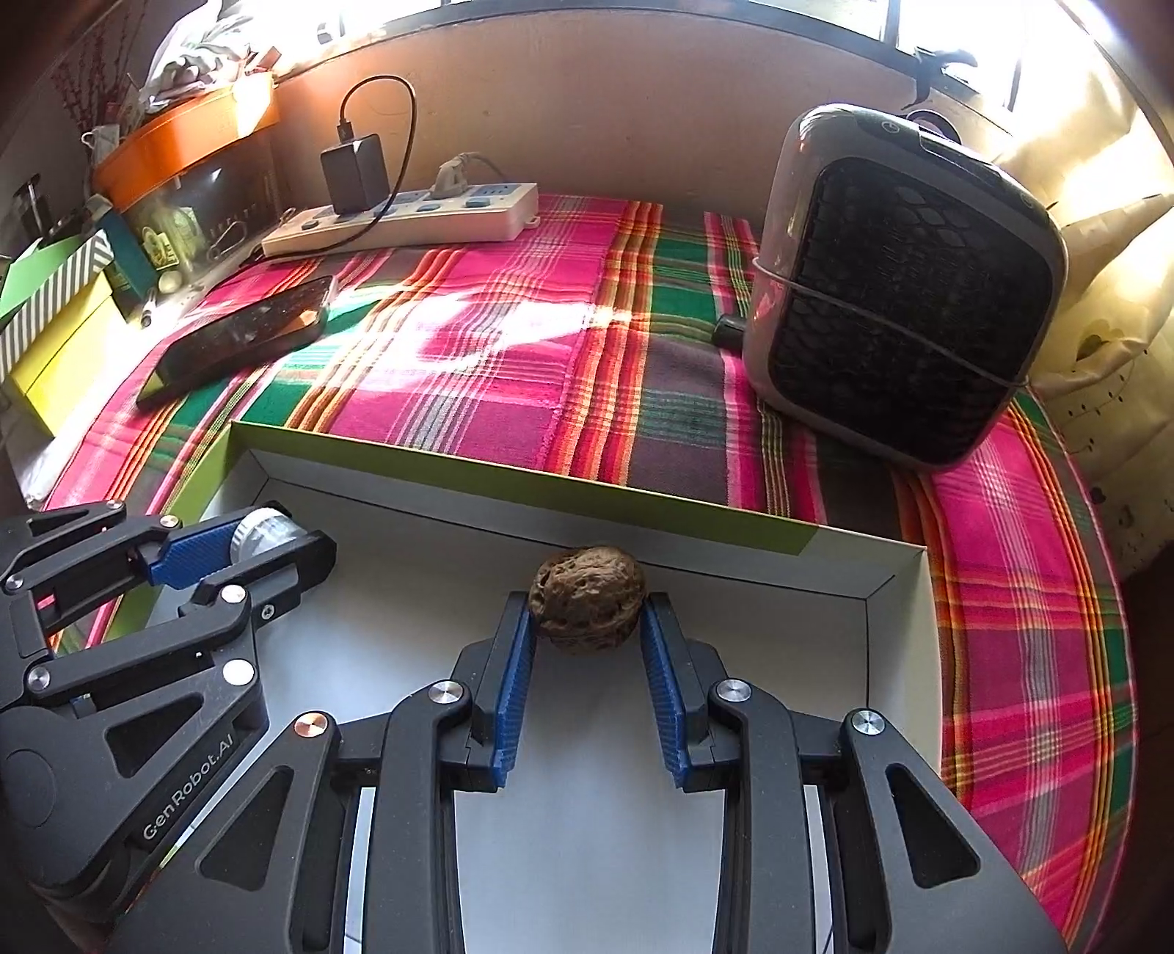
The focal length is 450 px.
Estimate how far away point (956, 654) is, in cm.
11.5
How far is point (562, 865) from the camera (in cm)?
8.7
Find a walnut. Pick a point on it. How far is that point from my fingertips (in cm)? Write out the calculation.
Where the fingertips would meet: pixel (587, 616), depth ≈ 12.9 cm
Walnut: pixel (585, 594), depth ≈ 10.3 cm
Forward = object depth − fingertip depth = 10.3 − 12.9 = -2.6 cm
Right of the fingertips ≈ -0.1 cm
Down from the fingertips ≈ -1.3 cm
Distance = √(forward² + right² + down²) = √((-2.6)² + (-0.1)² + (-1.3)²) = 2.9 cm
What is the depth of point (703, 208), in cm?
34.6
